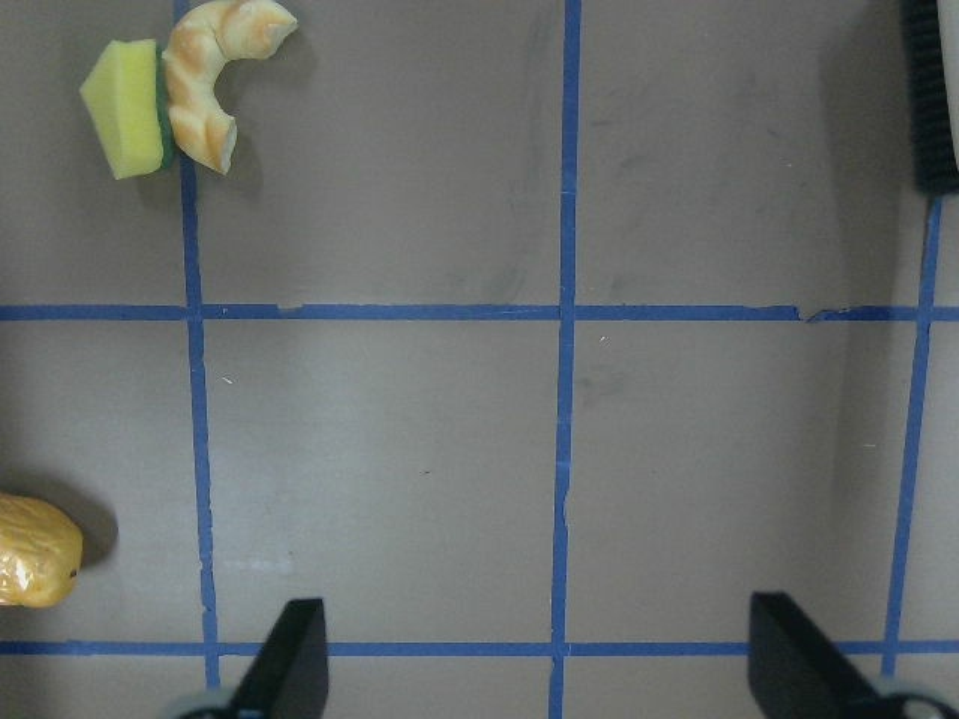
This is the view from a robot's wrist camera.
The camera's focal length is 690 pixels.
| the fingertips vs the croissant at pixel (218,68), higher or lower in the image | Lower. |
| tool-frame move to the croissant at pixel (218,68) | 17.2 centimeters to the left, 20.9 centimeters up and 27.5 centimeters forward. |
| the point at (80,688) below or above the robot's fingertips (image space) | Below. |
